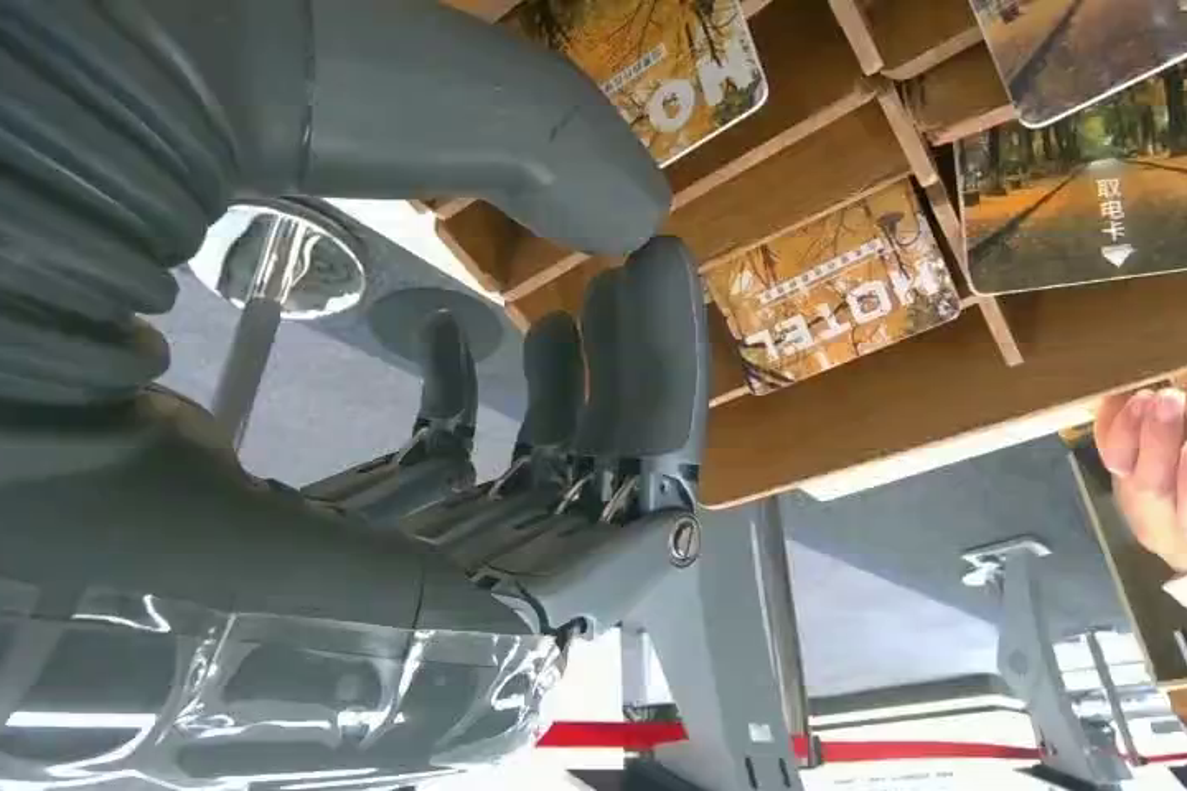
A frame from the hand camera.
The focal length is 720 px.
Q: How wide is the orange-patterned card at (836,289) where the fingers would close on it?
(A) 17 millimetres (B) 36 millimetres (C) 77 millimetres
A: (B) 36 millimetres
Q: How big is the orange-patterned card at (836,289) along its longest side?
(A) 53 millimetres (B) 112 millimetres
A: (A) 53 millimetres
Q: From where this photo was taken, how far away is the orange-patterned card at (836,289)?
(A) 177 millimetres (B) 383 millimetres
A: (A) 177 millimetres
